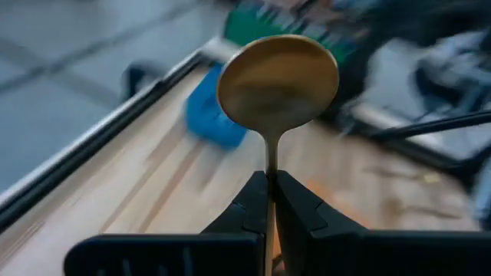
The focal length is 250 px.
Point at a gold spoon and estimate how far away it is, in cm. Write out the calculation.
Pixel: (278, 81)
Endpoints: (222, 72), (302, 124)
Size in the image = sqrt((302 - 222)^2 + (124 - 72)^2) = 95 px
Physical size ≈ 3.6 cm
Depth = focal length * physical size / size in the image = 250 * 3.6 / 95 = 9.5 cm
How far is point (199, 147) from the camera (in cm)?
46.9
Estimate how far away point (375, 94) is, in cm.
277.0
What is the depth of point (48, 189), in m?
0.34
